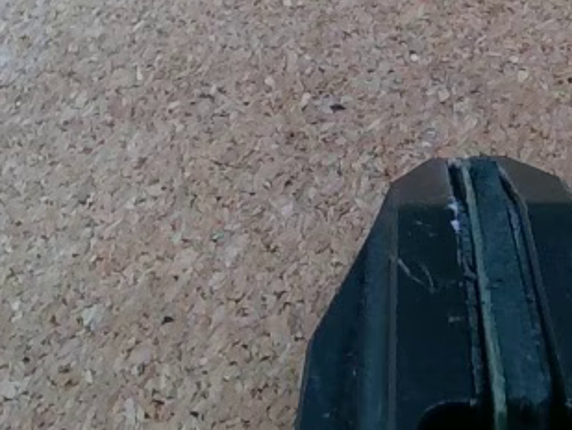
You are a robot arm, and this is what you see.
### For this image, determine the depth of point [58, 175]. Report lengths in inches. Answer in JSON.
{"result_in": 5.2}

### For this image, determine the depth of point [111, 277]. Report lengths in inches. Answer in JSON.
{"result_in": 4.7}

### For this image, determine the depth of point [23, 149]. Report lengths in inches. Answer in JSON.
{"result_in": 5.5}

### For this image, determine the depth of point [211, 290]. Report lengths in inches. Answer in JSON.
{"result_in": 4.4}

